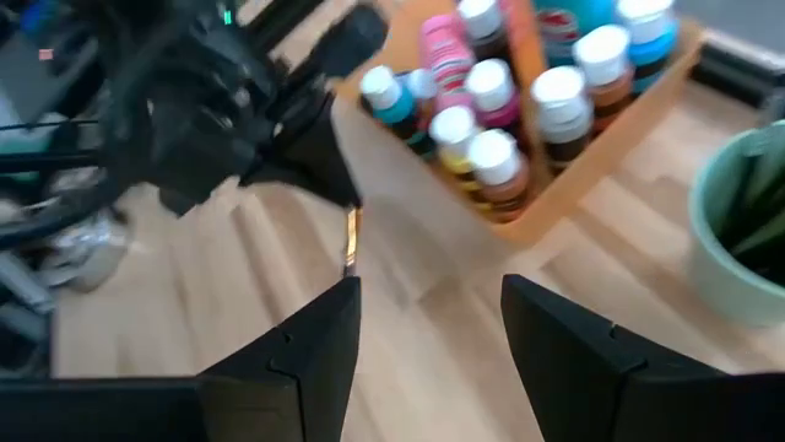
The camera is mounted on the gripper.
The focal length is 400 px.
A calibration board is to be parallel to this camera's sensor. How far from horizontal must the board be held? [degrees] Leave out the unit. 36
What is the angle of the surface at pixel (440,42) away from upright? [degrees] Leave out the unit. 90
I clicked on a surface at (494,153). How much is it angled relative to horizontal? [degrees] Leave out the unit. 5
